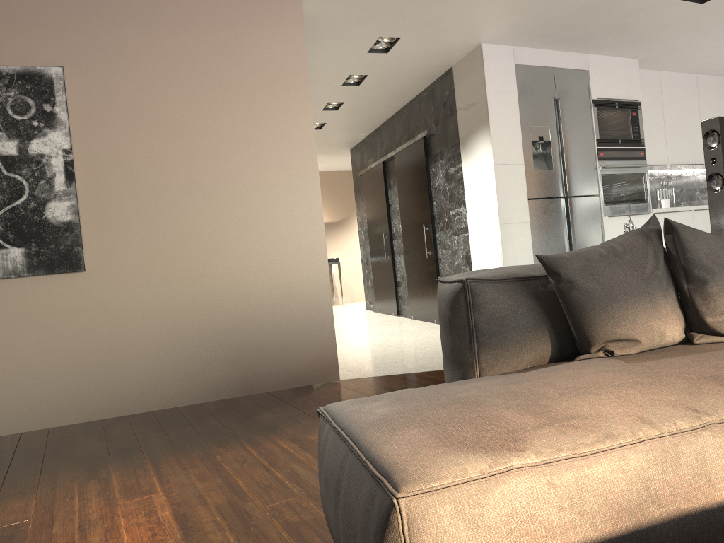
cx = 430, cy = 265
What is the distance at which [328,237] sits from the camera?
38.0 feet

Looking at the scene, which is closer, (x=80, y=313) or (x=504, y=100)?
(x=80, y=313)

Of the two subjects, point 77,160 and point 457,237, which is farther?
point 457,237

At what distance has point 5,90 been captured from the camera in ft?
11.2

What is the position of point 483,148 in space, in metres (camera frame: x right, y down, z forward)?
(0.46, -1.02, 5.43)

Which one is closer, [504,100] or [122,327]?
[122,327]

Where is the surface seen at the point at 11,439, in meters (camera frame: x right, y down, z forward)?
(-2.22, 0.92, 3.30)

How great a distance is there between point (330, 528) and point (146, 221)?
2800 mm

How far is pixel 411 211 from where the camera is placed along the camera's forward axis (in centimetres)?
719

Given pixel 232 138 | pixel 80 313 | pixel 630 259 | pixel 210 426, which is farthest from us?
pixel 232 138

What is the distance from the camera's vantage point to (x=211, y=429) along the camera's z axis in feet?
10.1

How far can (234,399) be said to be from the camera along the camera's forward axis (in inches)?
148

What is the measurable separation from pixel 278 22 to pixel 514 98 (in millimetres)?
2232

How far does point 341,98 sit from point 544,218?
2.60m

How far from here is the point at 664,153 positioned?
6.73 metres

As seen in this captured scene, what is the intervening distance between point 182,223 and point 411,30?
233cm

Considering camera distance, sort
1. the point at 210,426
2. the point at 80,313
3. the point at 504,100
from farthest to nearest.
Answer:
the point at 504,100, the point at 80,313, the point at 210,426

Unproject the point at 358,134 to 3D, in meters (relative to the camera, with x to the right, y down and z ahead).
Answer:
(-0.99, -1.80, 8.55)

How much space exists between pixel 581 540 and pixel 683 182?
7009mm

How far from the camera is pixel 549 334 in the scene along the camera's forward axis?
187cm

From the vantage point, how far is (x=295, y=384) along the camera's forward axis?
3.97 metres

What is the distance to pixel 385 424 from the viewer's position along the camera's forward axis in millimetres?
1342

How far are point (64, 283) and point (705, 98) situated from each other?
261 inches
